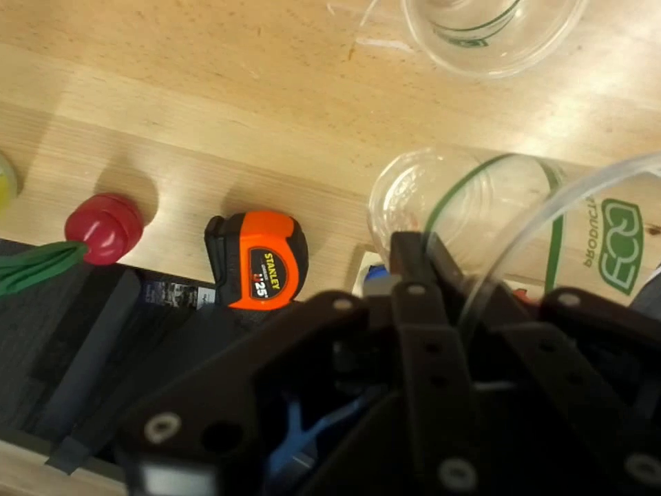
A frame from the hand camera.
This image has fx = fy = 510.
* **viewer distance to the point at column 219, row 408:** 3.3 in
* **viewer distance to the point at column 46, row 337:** 55.6 in
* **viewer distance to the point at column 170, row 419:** 3.2 in
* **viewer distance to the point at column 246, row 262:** 15.2 in
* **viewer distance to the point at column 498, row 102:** 14.6 in
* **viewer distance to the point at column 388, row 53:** 14.1 in
